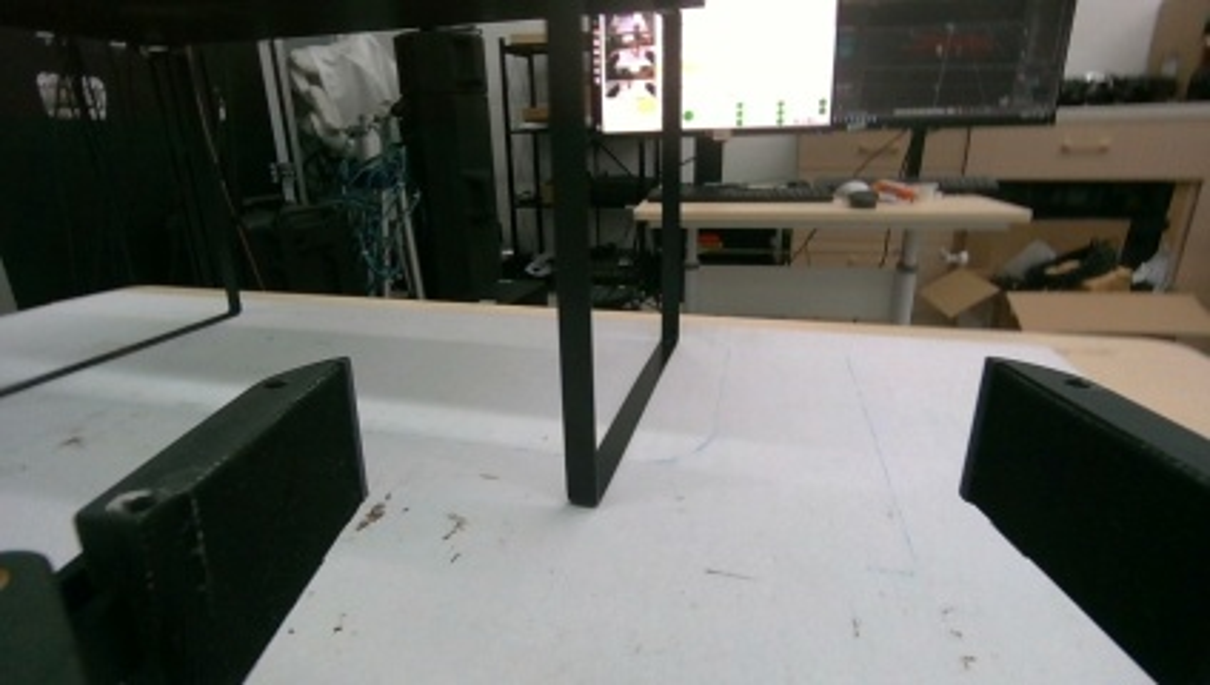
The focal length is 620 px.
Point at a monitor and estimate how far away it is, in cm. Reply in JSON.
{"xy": [946, 64], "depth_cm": 146.4}
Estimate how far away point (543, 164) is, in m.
3.407
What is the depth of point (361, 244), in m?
2.260
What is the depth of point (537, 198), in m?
3.217
